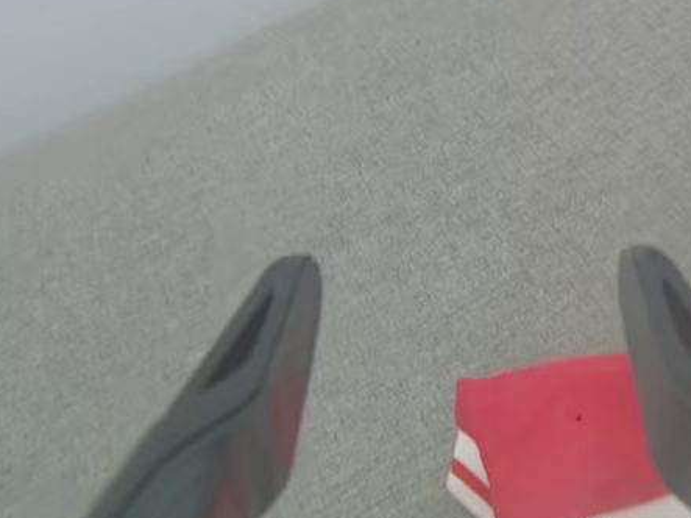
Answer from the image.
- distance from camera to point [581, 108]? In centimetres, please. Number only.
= 29.1
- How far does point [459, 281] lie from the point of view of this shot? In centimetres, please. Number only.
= 26.5
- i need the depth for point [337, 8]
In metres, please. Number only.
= 0.426
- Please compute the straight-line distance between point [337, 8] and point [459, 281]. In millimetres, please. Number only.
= 221
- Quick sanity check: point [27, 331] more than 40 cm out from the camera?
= no
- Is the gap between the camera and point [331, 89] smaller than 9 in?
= no
